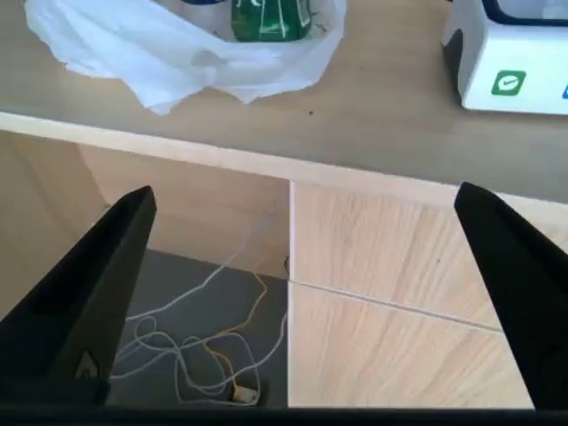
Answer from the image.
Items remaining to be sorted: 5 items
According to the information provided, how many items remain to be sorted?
There are 5 items remaining to be sorted.
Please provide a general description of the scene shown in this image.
The image shows a light wooden desk or counter viewed from above, with wood-grain panels below it and an open space beside them where loose cables lie on a grey floor. A white plastic bag holding a shiny green item rests on the surface, and a white device bearing a green square mark stands to the right. Two dark gripper fingers are visible at the left and right sides of the view.
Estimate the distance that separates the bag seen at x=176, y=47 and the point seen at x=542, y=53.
240 millimeters
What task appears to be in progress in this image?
No specific task is evident, as the open gripper is merely positioned in front of the desk without holding anything.
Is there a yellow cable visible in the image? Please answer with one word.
Yes
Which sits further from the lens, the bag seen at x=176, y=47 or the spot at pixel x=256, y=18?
The spot at pixel x=256, y=18
